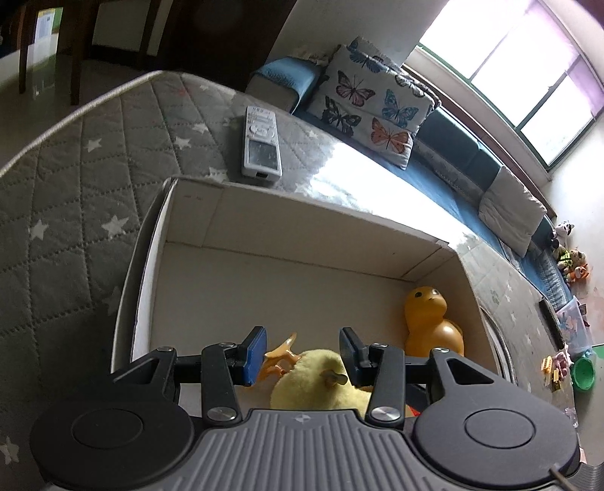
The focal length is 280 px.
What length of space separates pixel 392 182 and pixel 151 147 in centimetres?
38.1

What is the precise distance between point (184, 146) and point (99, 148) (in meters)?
0.102

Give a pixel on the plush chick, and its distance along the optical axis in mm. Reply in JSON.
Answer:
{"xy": [321, 385], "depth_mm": 140}

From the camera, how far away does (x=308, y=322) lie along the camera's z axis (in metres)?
0.224

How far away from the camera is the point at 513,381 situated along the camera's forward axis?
0.329m

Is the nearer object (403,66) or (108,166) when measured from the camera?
(108,166)

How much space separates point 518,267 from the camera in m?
1.549

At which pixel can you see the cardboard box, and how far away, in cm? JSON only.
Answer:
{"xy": [302, 212], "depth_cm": 19.9}

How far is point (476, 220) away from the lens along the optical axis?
5.183ft

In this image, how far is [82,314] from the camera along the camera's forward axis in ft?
0.489

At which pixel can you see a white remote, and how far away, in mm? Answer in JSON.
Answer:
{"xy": [261, 142], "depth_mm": 320}

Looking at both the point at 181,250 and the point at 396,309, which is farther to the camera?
the point at 396,309

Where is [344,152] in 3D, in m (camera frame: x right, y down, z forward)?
(0.066, -0.189, 0.435)

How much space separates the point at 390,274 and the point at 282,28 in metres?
1.815

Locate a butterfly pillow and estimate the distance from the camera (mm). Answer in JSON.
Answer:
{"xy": [373, 102], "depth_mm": 1242}

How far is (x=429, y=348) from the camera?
0.720ft

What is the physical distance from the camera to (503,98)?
1755 mm

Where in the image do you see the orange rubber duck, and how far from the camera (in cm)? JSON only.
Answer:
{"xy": [430, 321], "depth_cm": 23.6}

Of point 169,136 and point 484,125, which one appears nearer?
point 169,136

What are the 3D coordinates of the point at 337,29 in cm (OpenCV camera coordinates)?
(20.2, -144.7, 124.6)

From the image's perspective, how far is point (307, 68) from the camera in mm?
1082

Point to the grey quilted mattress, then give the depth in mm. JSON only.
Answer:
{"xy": [75, 181], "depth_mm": 194}

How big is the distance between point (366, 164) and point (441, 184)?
141.1 cm
